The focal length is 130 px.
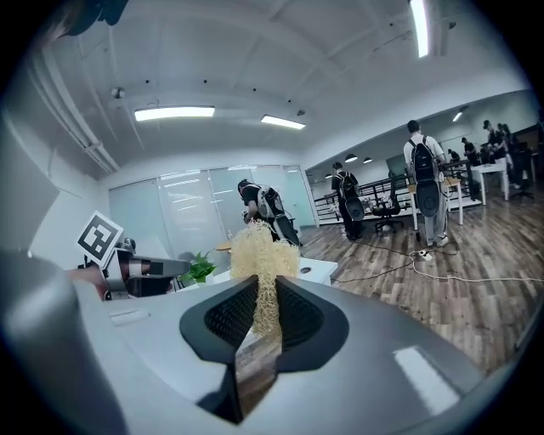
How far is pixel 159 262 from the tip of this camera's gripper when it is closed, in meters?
0.17

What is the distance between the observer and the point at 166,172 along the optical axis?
6.877 ft

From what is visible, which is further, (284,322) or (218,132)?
(218,132)

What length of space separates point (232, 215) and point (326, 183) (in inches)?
135.55

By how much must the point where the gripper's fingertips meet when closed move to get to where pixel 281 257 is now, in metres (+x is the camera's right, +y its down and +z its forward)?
(0.017, -0.014, 0.003)

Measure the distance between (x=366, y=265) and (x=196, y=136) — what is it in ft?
13.18

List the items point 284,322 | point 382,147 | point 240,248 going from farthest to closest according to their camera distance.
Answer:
point 382,147 → point 240,248 → point 284,322

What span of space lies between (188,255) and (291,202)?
2959 millimetres

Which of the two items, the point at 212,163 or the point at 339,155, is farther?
the point at 339,155

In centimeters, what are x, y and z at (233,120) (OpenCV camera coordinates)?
(-87.7, -220.5, 256.7)

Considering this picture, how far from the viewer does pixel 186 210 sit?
7.429 ft

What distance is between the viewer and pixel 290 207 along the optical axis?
3698 mm

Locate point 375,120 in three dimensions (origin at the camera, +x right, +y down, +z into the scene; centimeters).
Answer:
(251.8, -226.2, 216.2)

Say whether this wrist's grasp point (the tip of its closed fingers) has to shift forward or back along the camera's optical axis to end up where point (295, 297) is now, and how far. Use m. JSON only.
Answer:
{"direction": "back", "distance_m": 0.032}

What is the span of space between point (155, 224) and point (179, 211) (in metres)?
0.54

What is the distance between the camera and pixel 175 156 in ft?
7.26

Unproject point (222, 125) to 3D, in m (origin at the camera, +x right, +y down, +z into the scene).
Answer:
(-1.147, -2.106, 2.592)

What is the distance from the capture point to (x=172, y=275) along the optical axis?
0.17m

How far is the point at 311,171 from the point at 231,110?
3.21m

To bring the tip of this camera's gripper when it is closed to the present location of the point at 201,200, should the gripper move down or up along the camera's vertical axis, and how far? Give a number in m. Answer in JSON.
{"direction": "up", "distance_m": 0.339}

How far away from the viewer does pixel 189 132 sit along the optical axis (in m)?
2.35

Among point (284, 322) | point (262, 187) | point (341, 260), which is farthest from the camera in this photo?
point (341, 260)

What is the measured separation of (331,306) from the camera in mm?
54

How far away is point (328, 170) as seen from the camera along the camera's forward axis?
4169 millimetres

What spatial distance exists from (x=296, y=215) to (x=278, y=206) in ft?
7.78

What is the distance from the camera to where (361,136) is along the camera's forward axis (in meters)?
2.56
